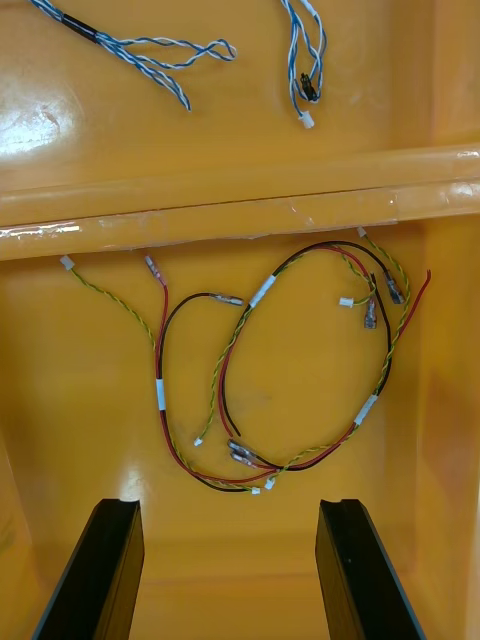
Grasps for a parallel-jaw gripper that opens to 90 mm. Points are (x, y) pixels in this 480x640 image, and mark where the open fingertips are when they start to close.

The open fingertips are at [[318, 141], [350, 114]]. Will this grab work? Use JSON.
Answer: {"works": false, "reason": "misses"}

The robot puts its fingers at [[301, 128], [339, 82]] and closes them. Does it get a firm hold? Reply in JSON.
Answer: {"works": false, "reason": "slips"}

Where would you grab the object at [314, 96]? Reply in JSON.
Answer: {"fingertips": [[273, 122], [342, 59]]}

